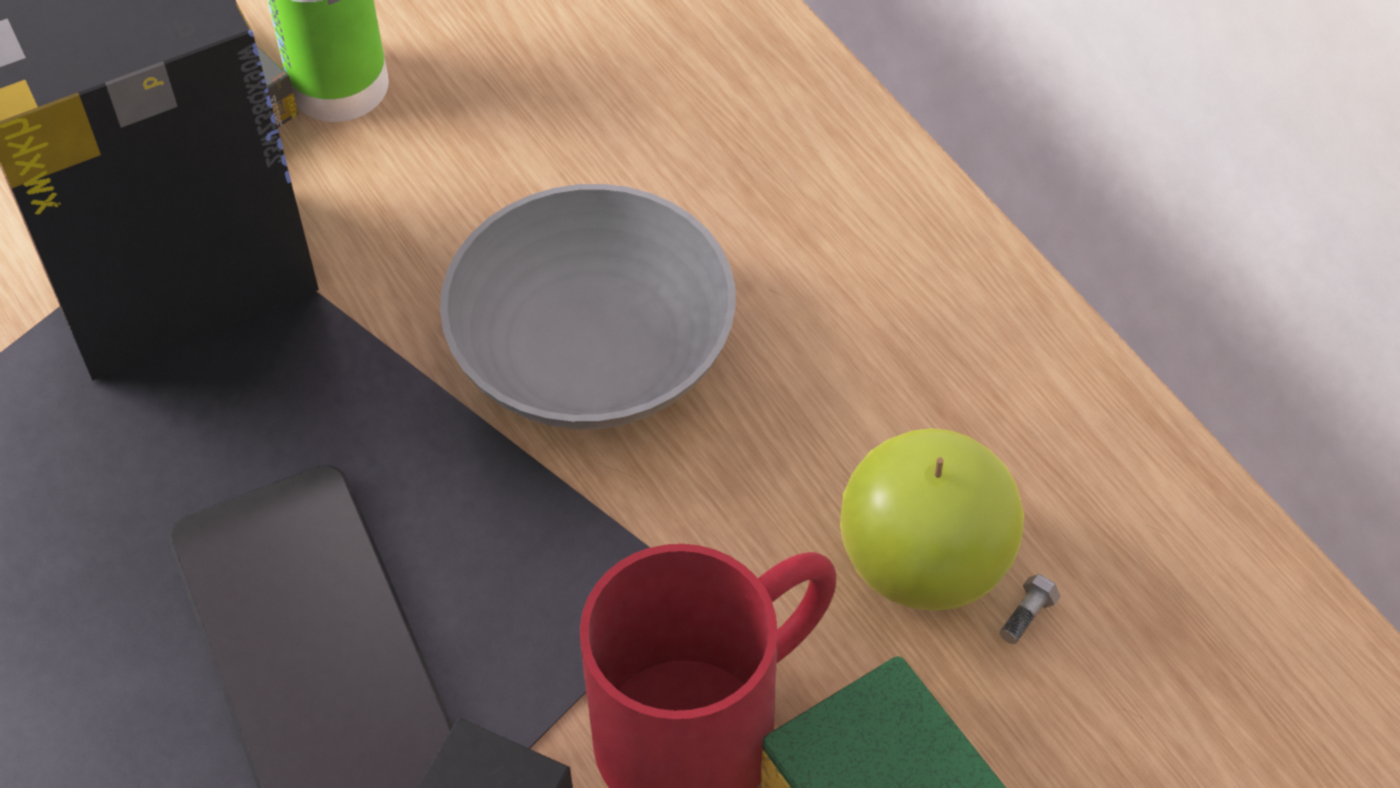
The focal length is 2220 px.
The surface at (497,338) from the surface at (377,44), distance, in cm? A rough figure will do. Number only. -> 16
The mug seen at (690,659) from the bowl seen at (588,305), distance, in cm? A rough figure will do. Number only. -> 17
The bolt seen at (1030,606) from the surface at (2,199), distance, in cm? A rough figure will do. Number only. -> 48
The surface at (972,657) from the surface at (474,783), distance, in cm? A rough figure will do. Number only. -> 20
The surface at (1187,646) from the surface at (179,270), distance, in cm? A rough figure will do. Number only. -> 42
